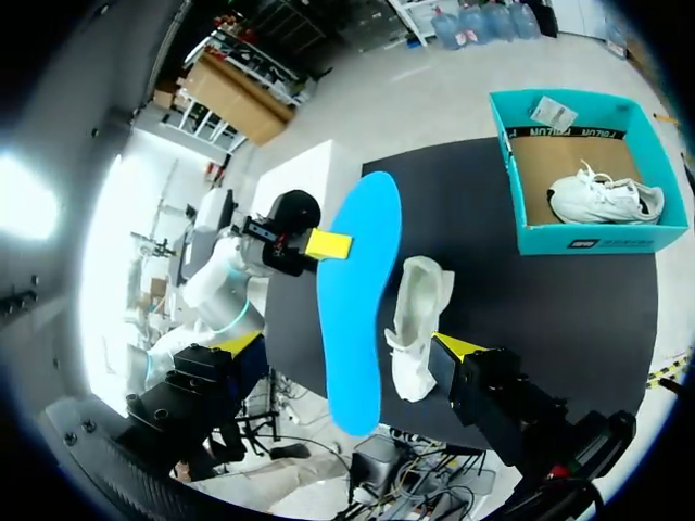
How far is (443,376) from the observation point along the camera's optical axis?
0.301ft

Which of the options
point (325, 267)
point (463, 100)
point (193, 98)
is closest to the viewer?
point (325, 267)

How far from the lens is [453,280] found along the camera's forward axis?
43.0 centimetres

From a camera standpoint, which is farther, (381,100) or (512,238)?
(381,100)

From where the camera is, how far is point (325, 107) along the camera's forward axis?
7.927 ft

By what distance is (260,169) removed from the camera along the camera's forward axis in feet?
10.185

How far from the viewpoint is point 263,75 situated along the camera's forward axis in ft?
7.547

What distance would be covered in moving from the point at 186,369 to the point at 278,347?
75.6 cm

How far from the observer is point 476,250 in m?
0.418

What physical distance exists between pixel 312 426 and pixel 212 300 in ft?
5.708

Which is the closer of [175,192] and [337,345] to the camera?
[337,345]

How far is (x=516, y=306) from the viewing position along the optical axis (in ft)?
1.121

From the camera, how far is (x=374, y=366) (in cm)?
16.9

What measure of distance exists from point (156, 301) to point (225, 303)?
161.95 inches

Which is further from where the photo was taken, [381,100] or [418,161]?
[381,100]

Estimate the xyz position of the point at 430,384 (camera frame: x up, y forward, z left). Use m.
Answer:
(-0.250, 0.377, -0.158)

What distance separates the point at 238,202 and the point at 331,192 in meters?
3.359

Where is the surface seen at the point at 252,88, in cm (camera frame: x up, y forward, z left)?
(232.4, 235.1, 133.9)

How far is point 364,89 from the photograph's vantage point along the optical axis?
2042 mm

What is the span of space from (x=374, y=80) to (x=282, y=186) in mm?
2218

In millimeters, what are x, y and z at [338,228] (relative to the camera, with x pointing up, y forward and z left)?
(28, 232, 11)

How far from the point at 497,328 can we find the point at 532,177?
0.320 meters

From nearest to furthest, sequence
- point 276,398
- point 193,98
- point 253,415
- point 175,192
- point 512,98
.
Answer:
point 512,98 → point 253,415 → point 276,398 → point 193,98 → point 175,192
